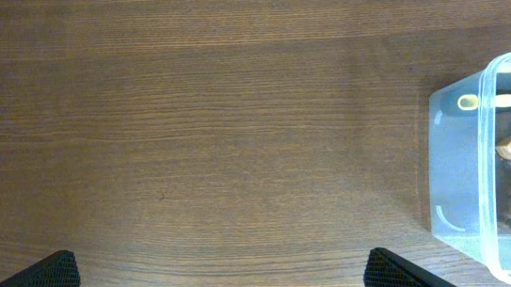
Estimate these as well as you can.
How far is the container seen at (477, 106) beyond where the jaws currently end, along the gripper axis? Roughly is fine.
Roughly 17 cm.

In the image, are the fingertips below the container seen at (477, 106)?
Yes.

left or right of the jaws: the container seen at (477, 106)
Pretty sure it's right.

